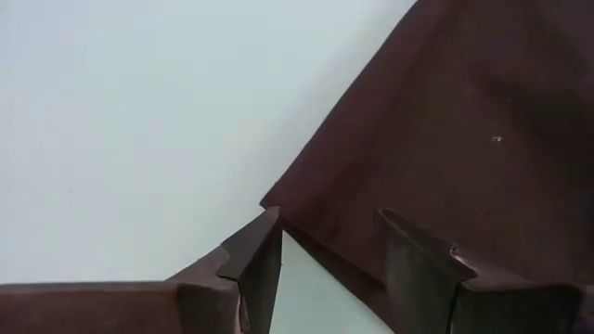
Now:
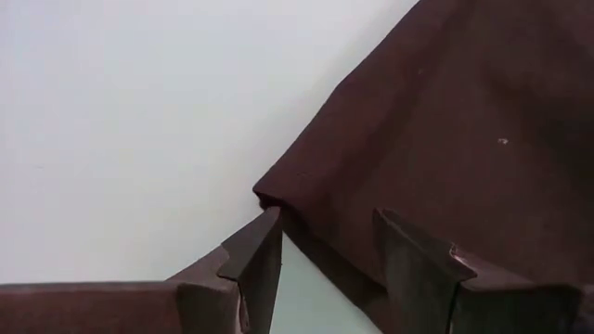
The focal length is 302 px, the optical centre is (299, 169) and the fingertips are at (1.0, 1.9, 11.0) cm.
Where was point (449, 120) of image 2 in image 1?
[442, 121]
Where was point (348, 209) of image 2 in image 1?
[346, 214]
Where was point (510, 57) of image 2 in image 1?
[502, 54]
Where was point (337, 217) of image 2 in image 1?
[337, 222]
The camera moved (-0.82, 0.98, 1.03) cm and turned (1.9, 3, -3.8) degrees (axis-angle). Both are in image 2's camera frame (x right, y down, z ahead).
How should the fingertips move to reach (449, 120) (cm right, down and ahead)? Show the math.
Match in image 1: (442, 121)
Lens distortion: small
Without the rotation = (442, 121) rotated by (-1.9, -3, 3.8) degrees = (425, 141)
Disparity in x = 425 - 449 = -24 px
Pixels from centre = 425 - 299 = 126 px
Depth = (focal length * move right - pixels from centre * move ahead) / disparity = (302 * (-0.82) - 126 * 1.03) / (-24) = (-247.64 - 129.78) / (-24) = -377.42 / (-24) = 15.7 cm
Right of the camera = (x - centre x) * depth / focal length = (449 - 299) * 15.7 / 302 = 7.8 cm
Down from the camera = (y - centre y) * depth / focal length = (120 - 169) * 15.7 / 302 = -2.5 cm
Offset = (right, down, depth) - fingertips = (7.8, -2.5, 15.7) - (1.0, 1.9, 11.0) = (6.8, -4.4, 4.7) cm
Between the fingers? no
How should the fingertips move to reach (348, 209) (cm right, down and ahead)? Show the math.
Match in image 1: (346, 214)
Lens distortion: small
Without the rotation = (346, 214) rotated by (-1.9, -3, 3.8) degrees = (327, 226)
Disparity in x = 327 - 348 = -21 px
Pixels from centre = 327 - 299 = 28 px
Depth = (focal length * move right - pixels from centre * move ahead) / disparity = (302 * (-0.82) - 28 * 1.03) / (-21) = (-247.64 - 28.84) / (-21) = -276.48 / (-21) = 13.2 cm
Right of the camera = (x - centre x) * depth / focal length = (348 - 299) * 13.2 / 302 = 2.1 cm
Down from the camera = (y - centre y) * depth / focal length = (209 - 169) * 13.2 / 302 = 1.7 cm
Offset = (right, down, depth) - fingertips = (2.1, 1.7, 13.2) - (1.0, 1.9, 11.0) = (1.1, -0.2, 2.2) cm
Between the fingers? no
